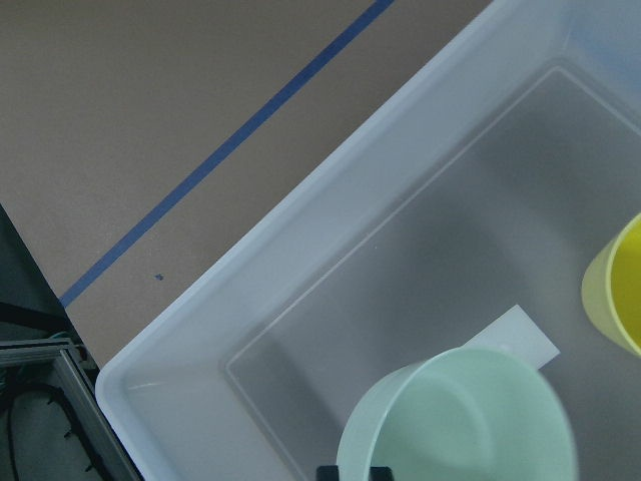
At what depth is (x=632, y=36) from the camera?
0.24 metres

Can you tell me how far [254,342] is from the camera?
1.015ft

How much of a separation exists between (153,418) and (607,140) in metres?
0.30

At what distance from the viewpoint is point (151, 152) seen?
35.1 cm

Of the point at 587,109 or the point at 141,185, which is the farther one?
the point at 141,185

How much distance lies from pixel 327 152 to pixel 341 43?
79mm

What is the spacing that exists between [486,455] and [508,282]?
0.328ft

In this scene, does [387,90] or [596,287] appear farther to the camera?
[387,90]

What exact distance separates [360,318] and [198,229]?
0.13 metres

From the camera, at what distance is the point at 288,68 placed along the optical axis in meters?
0.33

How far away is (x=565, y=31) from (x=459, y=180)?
104 millimetres

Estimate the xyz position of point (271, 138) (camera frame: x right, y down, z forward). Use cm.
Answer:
(-3.4, -7.3, 32.7)

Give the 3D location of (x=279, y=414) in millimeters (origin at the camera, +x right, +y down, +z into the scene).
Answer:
(-26, 109, 298)

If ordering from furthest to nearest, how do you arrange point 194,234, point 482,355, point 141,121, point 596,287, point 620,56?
point 141,121 > point 194,234 > point 620,56 > point 596,287 > point 482,355

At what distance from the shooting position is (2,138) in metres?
0.39

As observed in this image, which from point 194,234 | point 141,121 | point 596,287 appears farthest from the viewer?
point 141,121

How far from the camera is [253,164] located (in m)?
0.33

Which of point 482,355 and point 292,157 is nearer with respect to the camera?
point 482,355

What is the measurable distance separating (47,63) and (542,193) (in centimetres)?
39.8

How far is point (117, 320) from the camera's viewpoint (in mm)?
339

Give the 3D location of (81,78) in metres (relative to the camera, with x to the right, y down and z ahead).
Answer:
(-0.195, -0.134, 0.379)

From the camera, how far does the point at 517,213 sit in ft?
0.91

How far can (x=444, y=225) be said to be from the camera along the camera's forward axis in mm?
289
